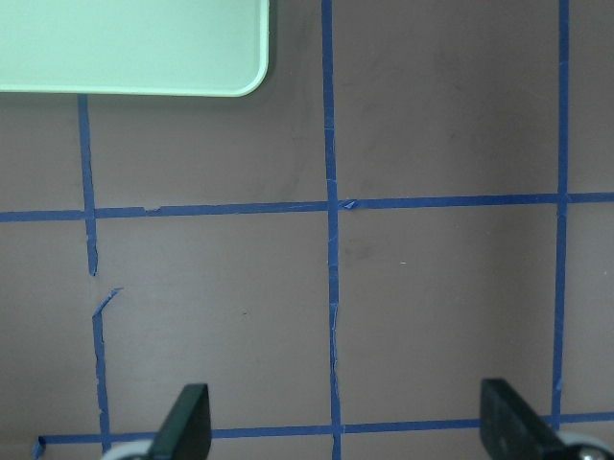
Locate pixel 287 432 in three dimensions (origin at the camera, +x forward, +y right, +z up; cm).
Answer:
(47.7, -2.2, -21.6)

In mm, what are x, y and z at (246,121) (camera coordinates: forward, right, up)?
(441, -62, 109)

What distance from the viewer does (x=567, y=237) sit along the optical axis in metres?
0.462

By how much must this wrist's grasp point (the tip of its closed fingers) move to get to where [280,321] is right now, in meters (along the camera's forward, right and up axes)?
(0.303, -0.041, -0.036)

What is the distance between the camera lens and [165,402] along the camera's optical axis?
0.469 metres

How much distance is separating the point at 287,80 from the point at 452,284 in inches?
10.52

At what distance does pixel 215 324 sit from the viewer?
0.462 m

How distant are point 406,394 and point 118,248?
0.337m

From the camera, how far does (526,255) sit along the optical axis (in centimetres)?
46.3

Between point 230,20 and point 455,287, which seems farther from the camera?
point 455,287

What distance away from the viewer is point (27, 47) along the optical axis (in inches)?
16.78

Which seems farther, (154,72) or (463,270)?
(463,270)

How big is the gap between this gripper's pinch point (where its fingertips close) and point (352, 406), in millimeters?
342

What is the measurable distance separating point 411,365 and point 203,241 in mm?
253

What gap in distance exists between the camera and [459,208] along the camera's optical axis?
0.456 meters

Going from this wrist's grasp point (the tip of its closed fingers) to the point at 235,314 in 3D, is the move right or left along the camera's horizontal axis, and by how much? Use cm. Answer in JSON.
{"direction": "left", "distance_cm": 8.8}

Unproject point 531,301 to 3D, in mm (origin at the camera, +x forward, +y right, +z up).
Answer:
(468, 235, -74)

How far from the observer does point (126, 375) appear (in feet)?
1.526

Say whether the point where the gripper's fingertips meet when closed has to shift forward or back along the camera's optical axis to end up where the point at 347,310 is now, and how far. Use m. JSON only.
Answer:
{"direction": "forward", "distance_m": 0.304}

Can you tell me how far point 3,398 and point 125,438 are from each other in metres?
0.134

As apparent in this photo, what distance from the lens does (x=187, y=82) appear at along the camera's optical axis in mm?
435

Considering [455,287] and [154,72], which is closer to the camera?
[154,72]

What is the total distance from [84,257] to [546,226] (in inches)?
18.66

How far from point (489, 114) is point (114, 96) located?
372mm

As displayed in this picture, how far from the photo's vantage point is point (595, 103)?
44.7 cm
